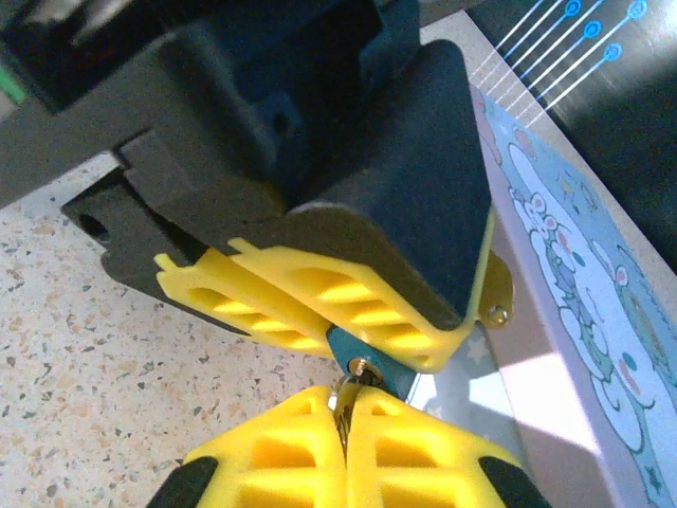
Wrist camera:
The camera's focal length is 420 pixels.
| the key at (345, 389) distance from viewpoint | 8.8 centimetres. |
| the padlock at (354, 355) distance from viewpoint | 9.0 centimetres. |
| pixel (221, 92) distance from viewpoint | 3.9 centimetres. |
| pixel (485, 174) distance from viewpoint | 8.3 centimetres. |
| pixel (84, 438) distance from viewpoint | 11.4 centimetres. |
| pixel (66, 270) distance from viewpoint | 13.5 centimetres. |
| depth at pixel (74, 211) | 6.9 centimetres. |
